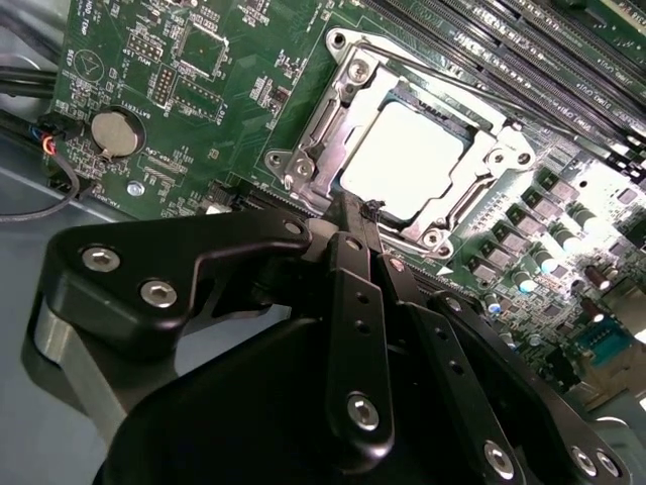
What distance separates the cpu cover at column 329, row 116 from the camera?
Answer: 16.3 centimeters
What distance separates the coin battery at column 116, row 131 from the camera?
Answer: 17.0 centimeters
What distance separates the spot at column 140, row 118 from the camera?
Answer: 17.3 centimeters
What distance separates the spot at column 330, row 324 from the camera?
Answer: 7.9 centimeters
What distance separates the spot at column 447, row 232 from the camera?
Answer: 18.9 centimeters
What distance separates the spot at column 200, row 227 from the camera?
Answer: 9.1 centimeters
